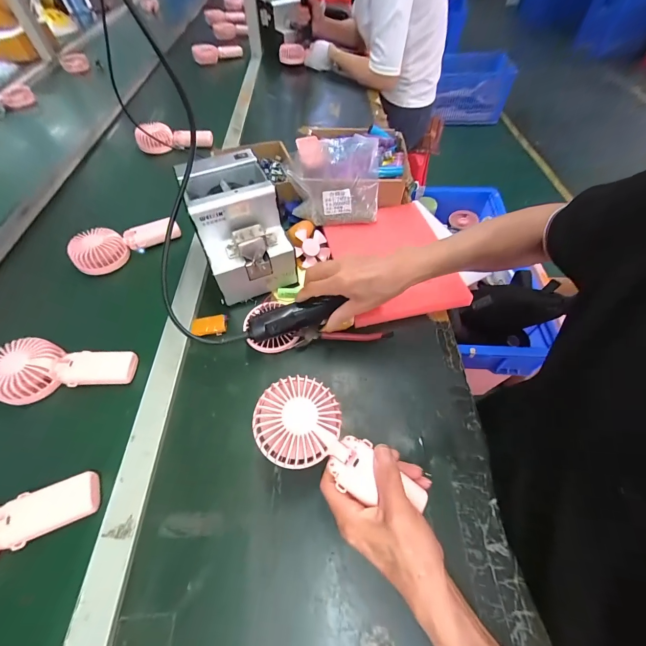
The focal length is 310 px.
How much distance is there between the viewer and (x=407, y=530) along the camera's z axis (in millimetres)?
248

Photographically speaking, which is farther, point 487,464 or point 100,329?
point 100,329

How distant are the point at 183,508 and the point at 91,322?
0.52m

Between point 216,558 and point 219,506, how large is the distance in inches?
1.86

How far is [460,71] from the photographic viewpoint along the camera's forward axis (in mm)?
1688

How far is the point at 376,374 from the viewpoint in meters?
0.43

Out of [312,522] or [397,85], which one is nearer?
[312,522]

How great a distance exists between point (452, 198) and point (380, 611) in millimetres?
960

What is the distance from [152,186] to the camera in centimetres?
78.8

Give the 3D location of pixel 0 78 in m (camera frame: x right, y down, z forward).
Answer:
(-1.020, -0.774, 0.973)

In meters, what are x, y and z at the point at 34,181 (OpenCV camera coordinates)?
(-0.959, -0.471, 1.021)

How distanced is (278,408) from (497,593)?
0.911 ft

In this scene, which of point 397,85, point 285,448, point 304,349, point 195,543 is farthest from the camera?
point 397,85

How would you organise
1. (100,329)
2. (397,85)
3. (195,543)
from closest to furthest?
(195,543) → (100,329) → (397,85)

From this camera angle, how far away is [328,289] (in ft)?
1.27

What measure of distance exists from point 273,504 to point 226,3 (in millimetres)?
2060

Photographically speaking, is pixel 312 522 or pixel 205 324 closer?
pixel 312 522

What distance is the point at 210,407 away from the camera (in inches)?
15.96

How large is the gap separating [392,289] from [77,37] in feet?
5.72

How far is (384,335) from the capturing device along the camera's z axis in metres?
0.46

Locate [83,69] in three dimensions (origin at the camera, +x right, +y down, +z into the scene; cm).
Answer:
(-82.9, -87.6, 106.3)

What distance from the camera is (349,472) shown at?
0.29 meters

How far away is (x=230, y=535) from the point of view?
1.087 ft
